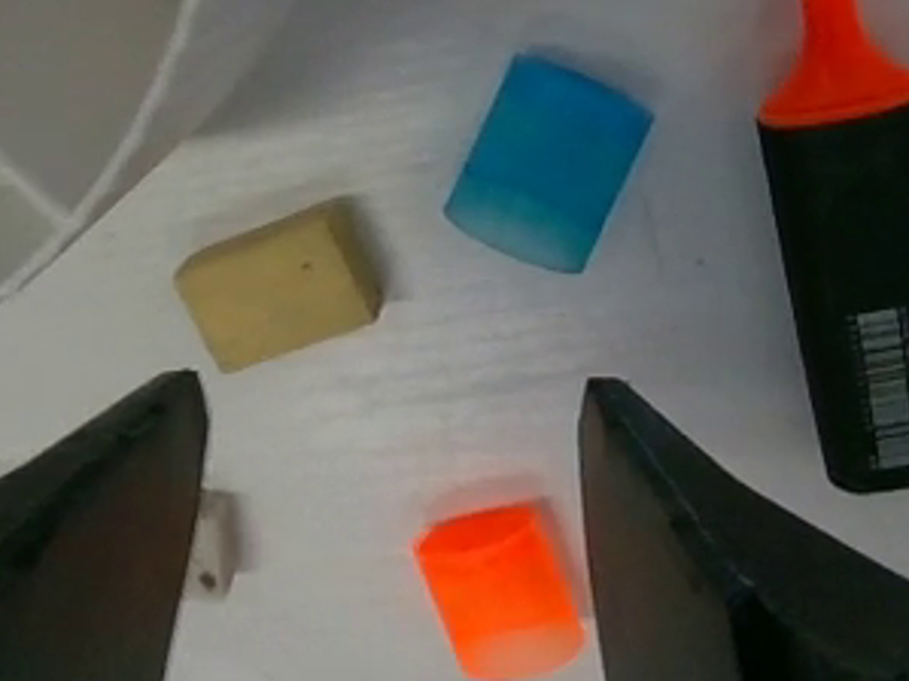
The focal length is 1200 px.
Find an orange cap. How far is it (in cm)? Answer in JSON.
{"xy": [490, 566], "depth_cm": 23.3}
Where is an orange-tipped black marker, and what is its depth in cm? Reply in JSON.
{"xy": [849, 135], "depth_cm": 18.7}
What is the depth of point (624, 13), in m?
0.200
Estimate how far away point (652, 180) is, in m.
0.210
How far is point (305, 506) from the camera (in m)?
0.246
